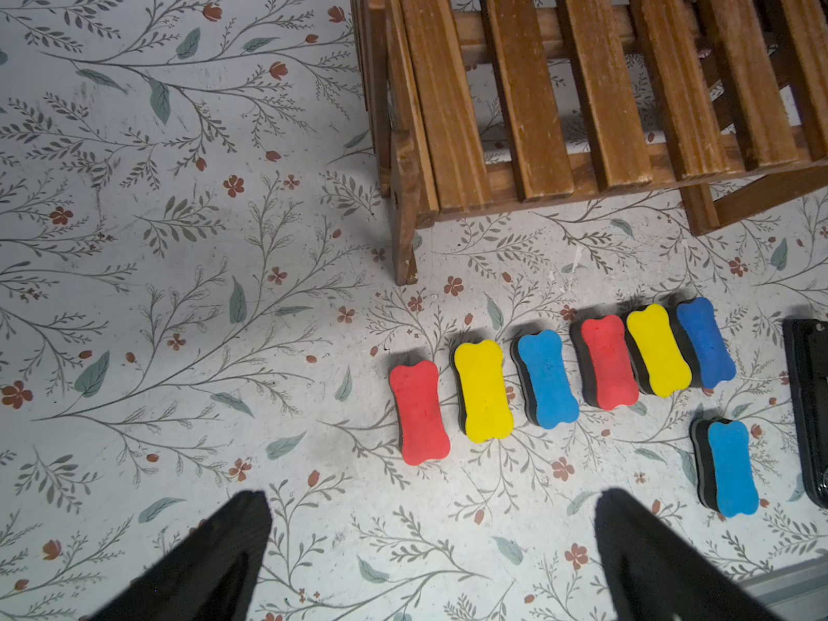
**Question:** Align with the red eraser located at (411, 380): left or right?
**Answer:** My answer: left.

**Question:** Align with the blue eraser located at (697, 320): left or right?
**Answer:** My answer: right.

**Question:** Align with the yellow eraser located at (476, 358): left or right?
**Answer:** My answer: right.

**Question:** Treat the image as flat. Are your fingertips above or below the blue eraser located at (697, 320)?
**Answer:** The fingertips appear below the blue eraser located at (697, 320) in the image.

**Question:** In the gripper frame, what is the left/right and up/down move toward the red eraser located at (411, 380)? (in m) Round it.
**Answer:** Aligning the claw with the red eraser located at (411, 380) in the gripper frame takes 0.01 m left and 0.07 m down.

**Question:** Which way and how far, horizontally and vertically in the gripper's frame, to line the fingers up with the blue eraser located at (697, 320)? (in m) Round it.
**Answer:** To center the blue eraser located at (697, 320) on the tool axis, the gripper moves 0.23 m right and 0.05 m down.

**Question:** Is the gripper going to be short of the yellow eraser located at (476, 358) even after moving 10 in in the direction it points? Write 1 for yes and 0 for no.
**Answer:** 0

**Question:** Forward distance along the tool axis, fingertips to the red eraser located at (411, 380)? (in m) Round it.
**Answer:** About 0.15 m, forward only.

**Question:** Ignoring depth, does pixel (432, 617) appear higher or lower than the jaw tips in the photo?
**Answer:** In the photo, pixel (432, 617) appears lower than the jaw tips.

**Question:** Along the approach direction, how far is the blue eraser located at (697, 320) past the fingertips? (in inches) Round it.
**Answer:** Approximately 8 in.

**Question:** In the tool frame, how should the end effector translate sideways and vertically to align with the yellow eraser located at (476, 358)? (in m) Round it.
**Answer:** Move the gripper 0.04 m right and 0.07 m down.

